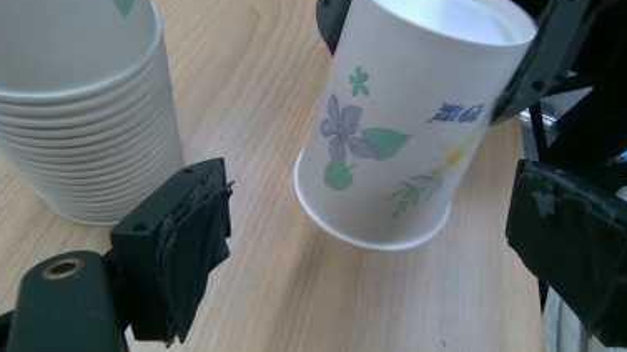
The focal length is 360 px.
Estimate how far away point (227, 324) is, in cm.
17.4
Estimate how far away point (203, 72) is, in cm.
25.8
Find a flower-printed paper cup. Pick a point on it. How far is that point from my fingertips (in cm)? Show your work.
Where the fingertips would meet: at (364, 180), depth ≈ 11.2 cm
Flower-printed paper cup: at (436, 39), depth ≈ 8.8 cm
Forward = object depth − fingertip depth = 8.8 − 11.2 = -2.4 cm
Right of the fingertips ≈ 1.6 cm
Down from the fingertips ≈ -3.5 cm
Straight-line distance = √(forward² + right² + down²) = √((-2.4)² + 1.6² + (-3.5)²) = 4.5 cm
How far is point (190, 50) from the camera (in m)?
0.266
